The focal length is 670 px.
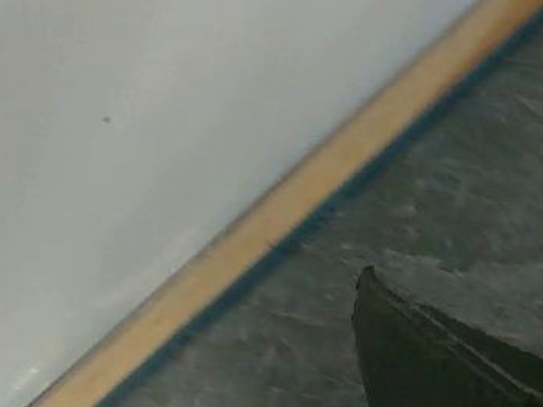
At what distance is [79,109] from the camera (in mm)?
286

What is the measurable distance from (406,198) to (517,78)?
2.40 inches

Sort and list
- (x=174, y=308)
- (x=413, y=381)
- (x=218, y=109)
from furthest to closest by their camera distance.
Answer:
(x=218, y=109), (x=174, y=308), (x=413, y=381)

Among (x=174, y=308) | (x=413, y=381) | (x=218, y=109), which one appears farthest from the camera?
(x=218, y=109)

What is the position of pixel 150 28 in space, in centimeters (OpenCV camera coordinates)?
(-5.3, -7.6, 28.8)

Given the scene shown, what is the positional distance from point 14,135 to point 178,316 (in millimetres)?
116

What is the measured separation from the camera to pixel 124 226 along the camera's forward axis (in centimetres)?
27.3

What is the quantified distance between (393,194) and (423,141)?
0.023 metres

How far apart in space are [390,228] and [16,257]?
15.6cm

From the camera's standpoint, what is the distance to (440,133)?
0.872 feet

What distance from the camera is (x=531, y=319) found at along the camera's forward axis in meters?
0.251

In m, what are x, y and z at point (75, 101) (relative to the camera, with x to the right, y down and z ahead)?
(-0.087, -0.045, 0.287)

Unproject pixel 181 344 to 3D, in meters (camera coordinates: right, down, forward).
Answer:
(-0.036, 0.056, 0.263)

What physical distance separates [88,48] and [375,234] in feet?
0.482

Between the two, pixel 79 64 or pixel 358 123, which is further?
pixel 79 64

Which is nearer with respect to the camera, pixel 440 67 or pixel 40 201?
pixel 440 67

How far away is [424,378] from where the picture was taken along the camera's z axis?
0.365 feet

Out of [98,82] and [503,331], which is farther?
[98,82]

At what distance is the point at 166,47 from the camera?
0.286 m

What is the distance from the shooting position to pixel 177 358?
0.262m

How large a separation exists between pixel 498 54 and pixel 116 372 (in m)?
0.187

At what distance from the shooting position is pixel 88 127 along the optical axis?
28.4 centimetres

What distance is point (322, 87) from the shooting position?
10.75 inches
